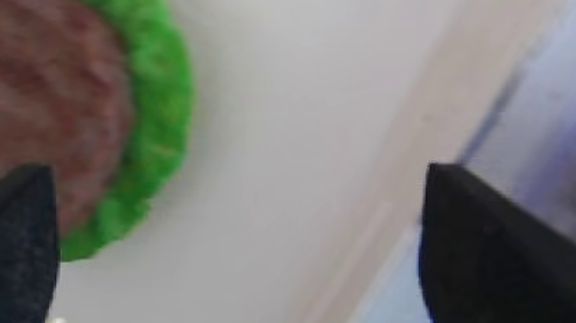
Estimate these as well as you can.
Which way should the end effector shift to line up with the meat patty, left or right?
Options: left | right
left
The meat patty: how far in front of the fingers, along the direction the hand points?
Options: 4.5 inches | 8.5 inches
4.5 inches
